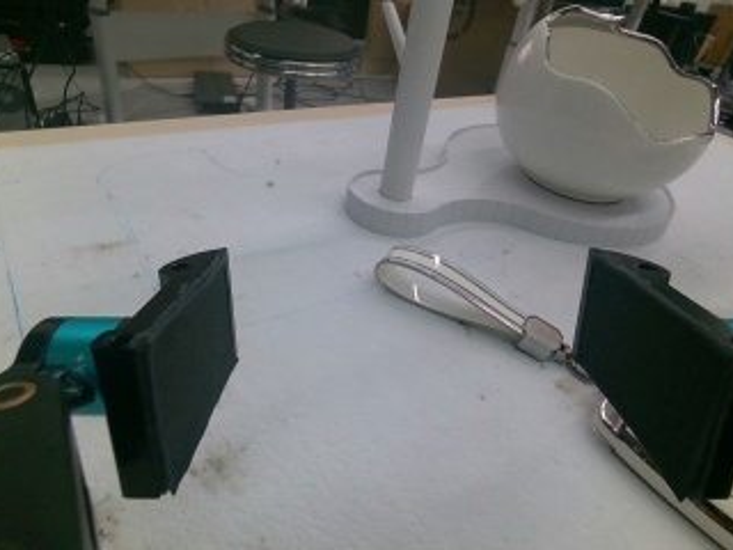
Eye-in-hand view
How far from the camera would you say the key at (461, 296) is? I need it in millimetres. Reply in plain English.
About 222 mm from the camera.

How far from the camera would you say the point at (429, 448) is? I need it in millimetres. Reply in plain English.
About 173 mm from the camera.

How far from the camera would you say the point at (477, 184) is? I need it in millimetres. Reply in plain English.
About 324 mm from the camera.

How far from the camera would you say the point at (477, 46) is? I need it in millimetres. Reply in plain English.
About 2411 mm from the camera.

